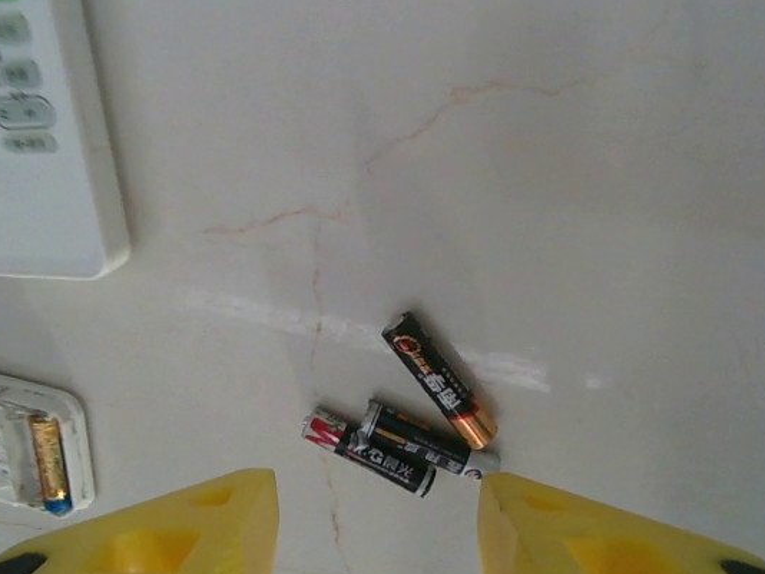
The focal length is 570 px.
(1) Which side of the dark battery located at (407, 338) needs a block so the white remote located at (9, 116) can't slide sideways into it, left or right, from the camera's view?
Solution: left
(2) To slide the orange-gold battery located at (45, 430) toward the dark battery located at (407, 338), which way do I push it, right or left, from the camera's view?
Solution: right
(3) If a level laser beam moves downward across the image from its top, which of the white remote located at (9, 116) or the dark battery located at (407, 338) does it cross first?
Solution: the white remote
(4) If objects in the photo were listed from top to bottom, which of the white remote located at (9, 116) or the dark battery located at (407, 338) would come earlier?
Solution: the white remote
(5) Pulling the orange-gold battery located at (45, 430) toward the side edge of the photo it's closest to: right or left?
Solution: left
